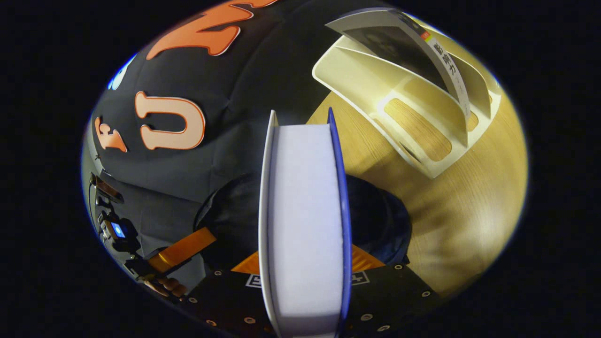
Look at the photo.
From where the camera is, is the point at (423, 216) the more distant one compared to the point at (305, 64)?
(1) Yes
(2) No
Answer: (2)
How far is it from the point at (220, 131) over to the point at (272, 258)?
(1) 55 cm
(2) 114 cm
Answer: (1)
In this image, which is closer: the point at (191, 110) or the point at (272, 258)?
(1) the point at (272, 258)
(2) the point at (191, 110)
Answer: (1)
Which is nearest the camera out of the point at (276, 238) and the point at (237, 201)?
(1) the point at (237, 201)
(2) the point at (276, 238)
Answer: (2)
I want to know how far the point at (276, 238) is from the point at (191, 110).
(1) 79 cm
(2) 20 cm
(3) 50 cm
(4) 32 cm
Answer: (3)
